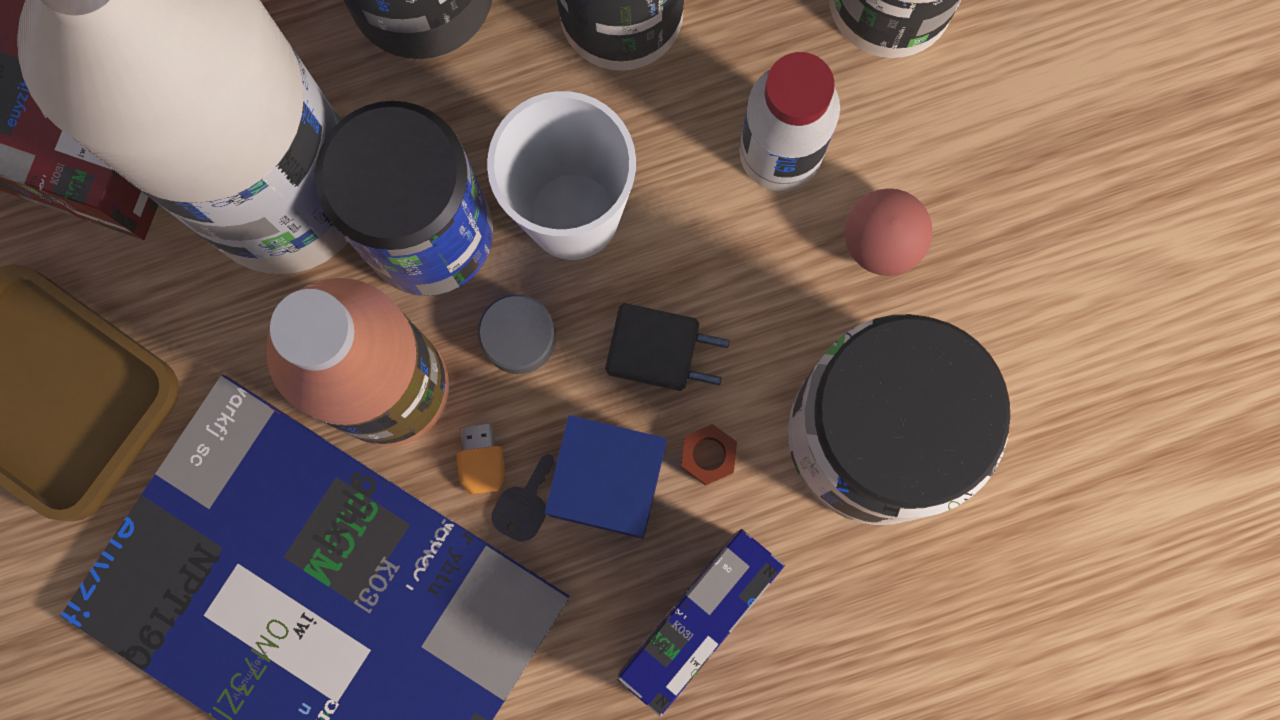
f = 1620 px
point <1255, 671> z distance from camera: 30.9 in
camera depth of the cup located at <563, 171>: 31.9 in
3D dist the cup located at <563, 171> to the book located at <307, 583>: 9.4 in
distance camera to the book located at <307, 583>: 30.8 in
distance camera to the key located at <523, 505>: 31.3 in
point <349, 449> camera distance: 31.6 in
straight-line distance point <300, 246> to the plug located at <657, 348>: 7.0 in
true distance point <83, 374> to the key located at <523, 505>: 9.0 in
